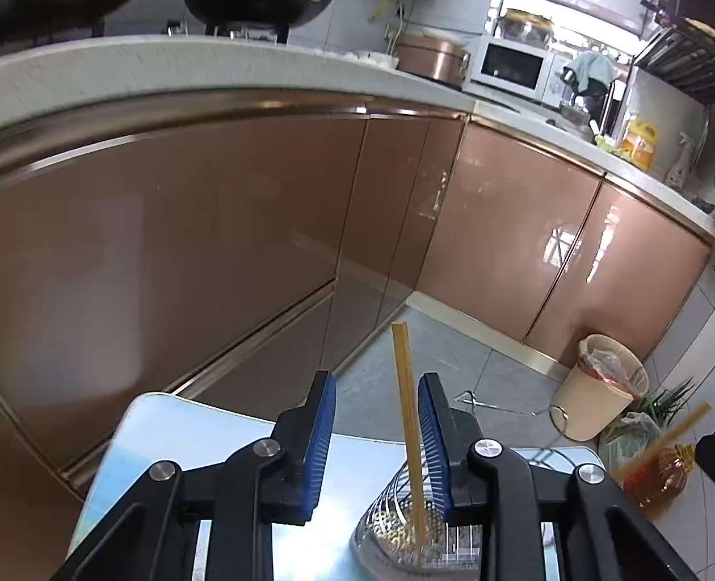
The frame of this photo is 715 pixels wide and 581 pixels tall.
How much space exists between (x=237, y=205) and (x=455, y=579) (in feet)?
1.34

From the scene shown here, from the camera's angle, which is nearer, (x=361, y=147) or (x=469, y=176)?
(x=361, y=147)

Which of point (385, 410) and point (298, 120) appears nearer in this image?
point (298, 120)

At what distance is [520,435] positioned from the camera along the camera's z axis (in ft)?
2.99

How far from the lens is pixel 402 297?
118.6 cm

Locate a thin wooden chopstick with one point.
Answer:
(406, 426)

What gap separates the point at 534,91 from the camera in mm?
1153

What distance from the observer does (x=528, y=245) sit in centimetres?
99.3

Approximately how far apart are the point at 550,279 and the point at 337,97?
896mm

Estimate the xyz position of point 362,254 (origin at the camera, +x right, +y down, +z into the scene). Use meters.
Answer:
(0.010, -0.075, 0.726)

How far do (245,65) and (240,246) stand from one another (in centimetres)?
20.7

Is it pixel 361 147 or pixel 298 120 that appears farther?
pixel 361 147

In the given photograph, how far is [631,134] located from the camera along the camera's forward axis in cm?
98.1

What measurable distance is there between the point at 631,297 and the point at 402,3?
1.51m

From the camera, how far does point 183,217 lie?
0.986 feet

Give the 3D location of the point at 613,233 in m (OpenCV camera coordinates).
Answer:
(0.753, -0.170, 0.819)

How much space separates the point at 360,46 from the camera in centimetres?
116.5

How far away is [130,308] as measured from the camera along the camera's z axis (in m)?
0.29

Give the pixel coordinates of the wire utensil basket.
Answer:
[409, 542]
